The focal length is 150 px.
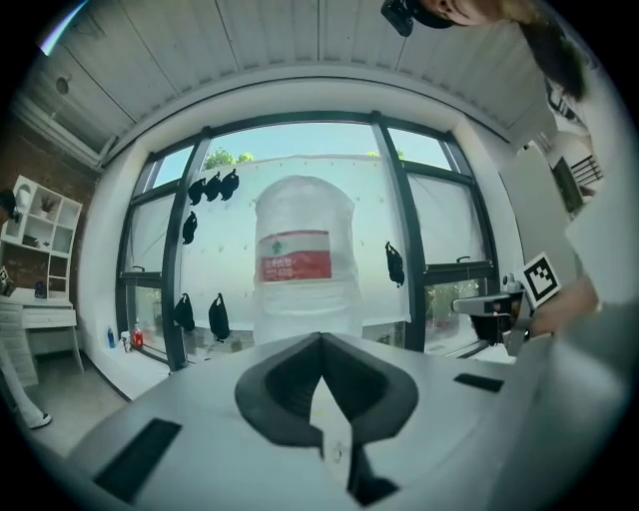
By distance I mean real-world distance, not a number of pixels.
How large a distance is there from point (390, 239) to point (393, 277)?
0.26 m

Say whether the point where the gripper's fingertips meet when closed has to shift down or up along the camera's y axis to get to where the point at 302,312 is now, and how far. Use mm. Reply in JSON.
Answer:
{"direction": "down", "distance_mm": 50}

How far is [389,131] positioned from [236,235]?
5.302 ft

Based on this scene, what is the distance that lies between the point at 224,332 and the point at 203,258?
0.53 metres

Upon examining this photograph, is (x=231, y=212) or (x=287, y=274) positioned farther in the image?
(x=231, y=212)

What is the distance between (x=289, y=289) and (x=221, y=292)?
0.85 metres

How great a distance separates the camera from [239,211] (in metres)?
0.96

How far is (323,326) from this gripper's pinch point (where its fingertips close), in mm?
190

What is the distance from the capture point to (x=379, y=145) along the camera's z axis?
3.444 feet

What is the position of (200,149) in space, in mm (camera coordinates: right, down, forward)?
(-1105, -1028, 1009)

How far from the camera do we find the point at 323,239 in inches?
12.06

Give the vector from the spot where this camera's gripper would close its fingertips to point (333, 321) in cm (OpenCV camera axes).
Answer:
(2.4, 7.6, 18.0)

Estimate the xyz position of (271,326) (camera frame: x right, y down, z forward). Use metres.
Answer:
(-0.096, 0.141, 0.287)

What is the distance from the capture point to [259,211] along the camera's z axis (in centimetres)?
35.3

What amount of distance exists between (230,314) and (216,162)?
130.1 cm

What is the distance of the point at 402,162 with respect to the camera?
37.43 inches

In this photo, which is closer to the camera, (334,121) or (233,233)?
(233,233)

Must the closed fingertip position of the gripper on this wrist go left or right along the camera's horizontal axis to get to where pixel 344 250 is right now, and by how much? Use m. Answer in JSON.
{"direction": "right", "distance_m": 0.053}

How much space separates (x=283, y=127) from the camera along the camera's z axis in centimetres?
112.8

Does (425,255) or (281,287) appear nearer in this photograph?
(281,287)

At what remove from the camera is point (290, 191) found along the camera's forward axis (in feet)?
1.03

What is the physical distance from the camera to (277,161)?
1.03 m

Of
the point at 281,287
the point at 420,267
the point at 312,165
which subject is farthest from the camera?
the point at 312,165

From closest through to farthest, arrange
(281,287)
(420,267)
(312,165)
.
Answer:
(281,287) < (420,267) < (312,165)

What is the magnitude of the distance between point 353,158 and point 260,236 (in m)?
1.09

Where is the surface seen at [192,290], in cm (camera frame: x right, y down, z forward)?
(-89.4, 23.2, 87.6)

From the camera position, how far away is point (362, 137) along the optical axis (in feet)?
3.62
